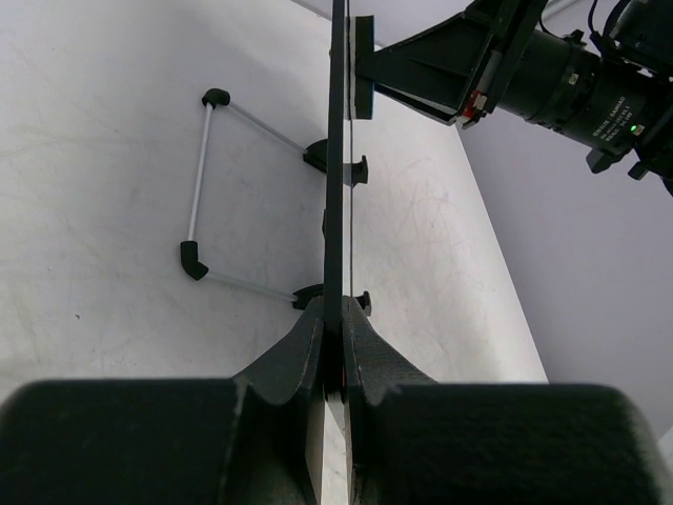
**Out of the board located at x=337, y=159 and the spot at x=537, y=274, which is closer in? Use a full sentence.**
In the comparison between the board located at x=337, y=159 and the spot at x=537, y=274, the closer to the camera is the board located at x=337, y=159.

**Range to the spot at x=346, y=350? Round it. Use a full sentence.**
The spot at x=346, y=350 lies at roughly 0.10 m from the camera.

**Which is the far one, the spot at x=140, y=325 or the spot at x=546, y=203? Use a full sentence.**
Given the spot at x=140, y=325 and the spot at x=546, y=203, the farther one from the lens is the spot at x=546, y=203.

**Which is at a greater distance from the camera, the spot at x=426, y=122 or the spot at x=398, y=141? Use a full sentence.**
Measured from the camera, the farther of the spot at x=426, y=122 and the spot at x=398, y=141 is the spot at x=426, y=122.

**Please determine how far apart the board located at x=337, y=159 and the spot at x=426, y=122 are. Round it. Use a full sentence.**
As the crow flies, the board located at x=337, y=159 to the spot at x=426, y=122 is 0.61 m.

